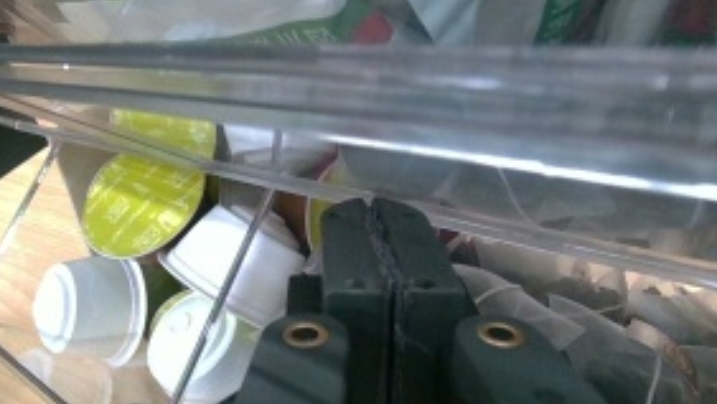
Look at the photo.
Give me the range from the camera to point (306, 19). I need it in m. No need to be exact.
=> 0.07m
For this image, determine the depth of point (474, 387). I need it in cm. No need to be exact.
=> 7cm
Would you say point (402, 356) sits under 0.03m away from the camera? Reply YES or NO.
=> NO
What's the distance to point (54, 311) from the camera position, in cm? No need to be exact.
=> 21cm
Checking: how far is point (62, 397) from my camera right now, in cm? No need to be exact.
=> 17cm
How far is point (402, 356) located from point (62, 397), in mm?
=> 148mm
